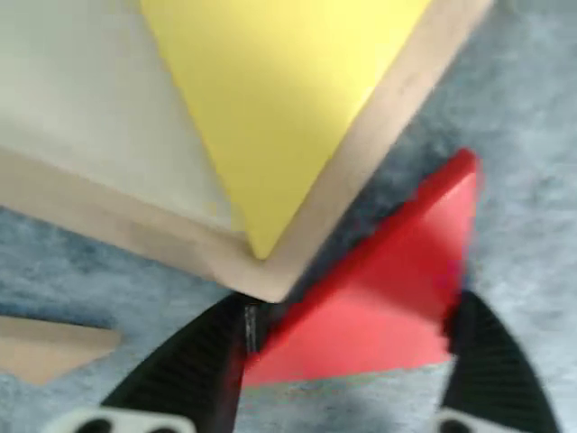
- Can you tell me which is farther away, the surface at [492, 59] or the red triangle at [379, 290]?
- Probably the red triangle at [379, 290].
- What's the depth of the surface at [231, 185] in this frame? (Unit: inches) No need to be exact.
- It's about 3 in away.
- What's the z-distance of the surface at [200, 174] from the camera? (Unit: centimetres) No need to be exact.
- That's 9 cm.
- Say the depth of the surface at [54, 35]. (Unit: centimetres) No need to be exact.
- About 7 cm from the camera.
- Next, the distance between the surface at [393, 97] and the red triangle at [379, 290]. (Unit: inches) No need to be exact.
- It comes to 2 in.
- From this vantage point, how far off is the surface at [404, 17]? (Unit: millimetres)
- The depth is 68 mm.
